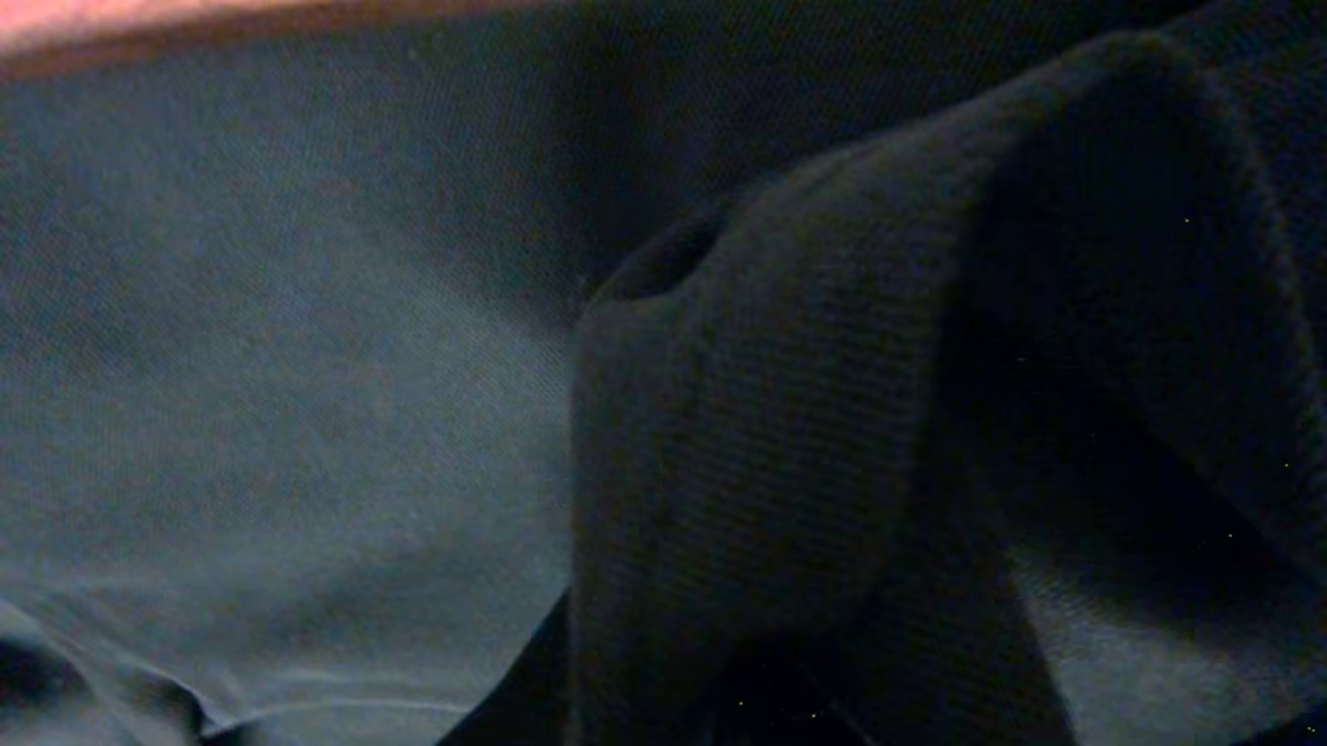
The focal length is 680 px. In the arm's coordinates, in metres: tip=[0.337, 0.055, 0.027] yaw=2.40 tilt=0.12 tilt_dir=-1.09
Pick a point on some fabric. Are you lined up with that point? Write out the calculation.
Fabric: at (882, 432)
Where the gripper would land: (675, 505)
Offset right in the picture ≈ 0.025 m
Offset up in the picture ≈ 0.035 m
Picture right, in the arm's axes = (cos(yaw), sin(yaw)) = (cos(2.40), sin(2.40)) = (-0.737, 0.675)
Picture up, in the arm's axes = (-sin(yaw), cos(yaw)) = (-0.675, -0.737)
Move = offset right * picture right + offset up * picture up = 0.025 * (-0.737, 0.675) + 0.035 * (-0.675, -0.737) = (-0.042, -0.009) m
New position = tip + move = (0.337, 0.055) + (-0.042, -0.009) = (0.295, 0.046) m
Length of the move = sqrt((-0.042)^2 + (-0.009)^2) = 0.043 m
Lined up (within 0.02 m)? 0.043 >= 0.02, so no
